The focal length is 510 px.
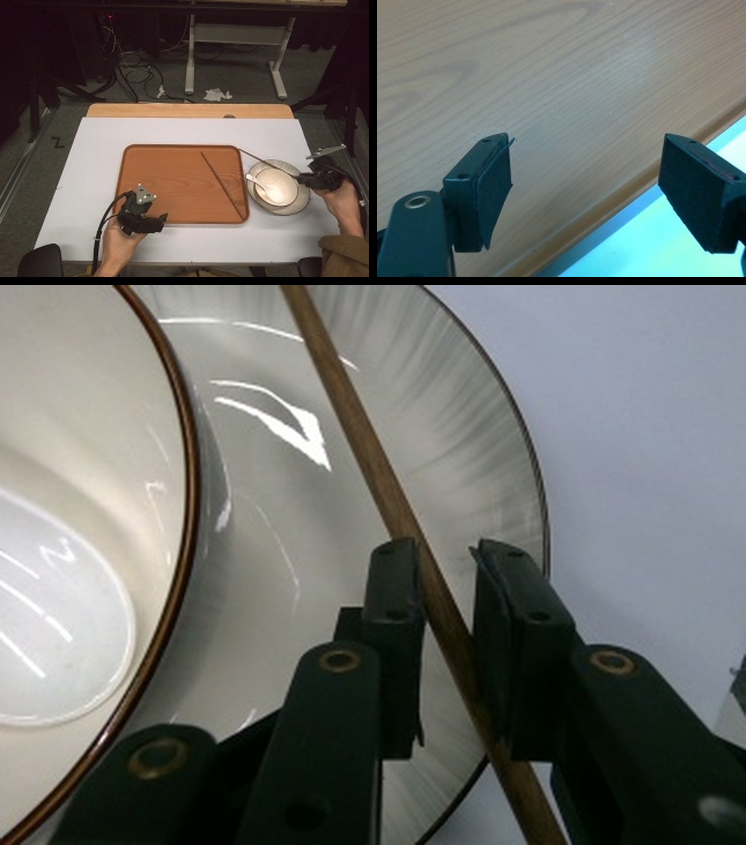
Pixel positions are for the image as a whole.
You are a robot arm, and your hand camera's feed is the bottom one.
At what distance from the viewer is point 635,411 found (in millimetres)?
158

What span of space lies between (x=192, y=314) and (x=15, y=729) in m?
0.117

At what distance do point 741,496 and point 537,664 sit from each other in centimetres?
12.6

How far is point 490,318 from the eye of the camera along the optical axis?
16.5cm

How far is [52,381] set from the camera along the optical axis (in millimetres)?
119

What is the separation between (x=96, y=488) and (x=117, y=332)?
47 millimetres

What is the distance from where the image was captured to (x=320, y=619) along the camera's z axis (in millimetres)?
137

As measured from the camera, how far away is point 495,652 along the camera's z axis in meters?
0.083

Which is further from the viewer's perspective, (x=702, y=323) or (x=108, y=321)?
(x=702, y=323)

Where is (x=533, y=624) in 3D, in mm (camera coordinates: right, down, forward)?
(23, 9, 72)

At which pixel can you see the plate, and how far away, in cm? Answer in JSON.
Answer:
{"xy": [445, 435], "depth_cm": 13.7}

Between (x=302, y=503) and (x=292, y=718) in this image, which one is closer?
(x=292, y=718)

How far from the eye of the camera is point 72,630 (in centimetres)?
11.6

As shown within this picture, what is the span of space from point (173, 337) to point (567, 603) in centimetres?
13.8

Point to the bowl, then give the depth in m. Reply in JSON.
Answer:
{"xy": [49, 426], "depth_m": 0.128}

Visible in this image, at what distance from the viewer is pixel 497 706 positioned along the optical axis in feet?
0.274

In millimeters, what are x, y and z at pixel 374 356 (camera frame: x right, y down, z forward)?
(1, -59, 142)

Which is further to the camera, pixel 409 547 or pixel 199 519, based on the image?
pixel 409 547

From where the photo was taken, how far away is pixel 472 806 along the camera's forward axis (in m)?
0.131
